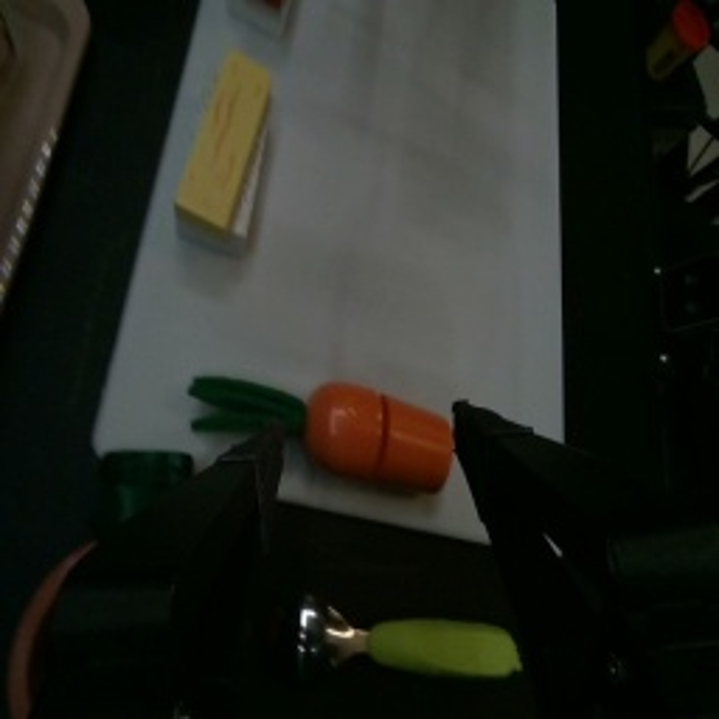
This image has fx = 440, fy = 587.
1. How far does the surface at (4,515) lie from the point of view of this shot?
Roughly 7.2 inches from the viewpoint.
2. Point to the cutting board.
(394,198)
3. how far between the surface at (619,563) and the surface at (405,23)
My estimate is 12.2 inches.
